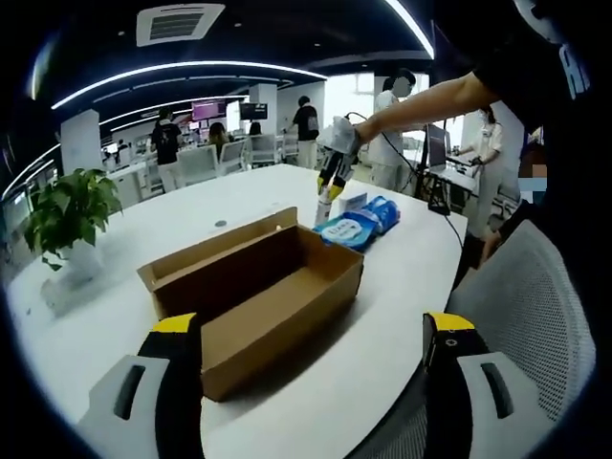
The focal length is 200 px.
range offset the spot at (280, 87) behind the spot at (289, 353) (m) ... 5.6
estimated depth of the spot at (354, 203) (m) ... 0.6
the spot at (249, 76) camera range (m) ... 4.4
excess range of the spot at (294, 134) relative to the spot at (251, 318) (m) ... 3.3
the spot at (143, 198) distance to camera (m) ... 2.3
